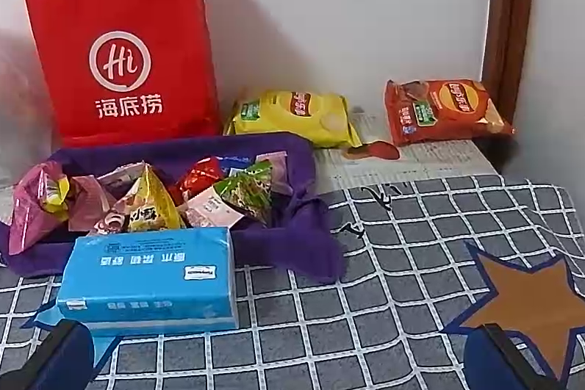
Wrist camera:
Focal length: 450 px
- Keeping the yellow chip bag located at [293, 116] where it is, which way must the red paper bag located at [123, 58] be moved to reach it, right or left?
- right
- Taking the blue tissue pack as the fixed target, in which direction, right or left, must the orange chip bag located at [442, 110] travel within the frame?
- left
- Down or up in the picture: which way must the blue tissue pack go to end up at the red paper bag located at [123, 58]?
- up
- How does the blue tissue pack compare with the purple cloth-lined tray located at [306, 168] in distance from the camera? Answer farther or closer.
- closer
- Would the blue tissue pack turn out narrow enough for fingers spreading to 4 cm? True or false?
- false
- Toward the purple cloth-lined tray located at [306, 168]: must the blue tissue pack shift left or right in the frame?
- right
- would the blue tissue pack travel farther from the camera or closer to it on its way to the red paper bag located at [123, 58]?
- farther
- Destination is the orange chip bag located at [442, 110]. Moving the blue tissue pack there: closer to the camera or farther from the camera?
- farther
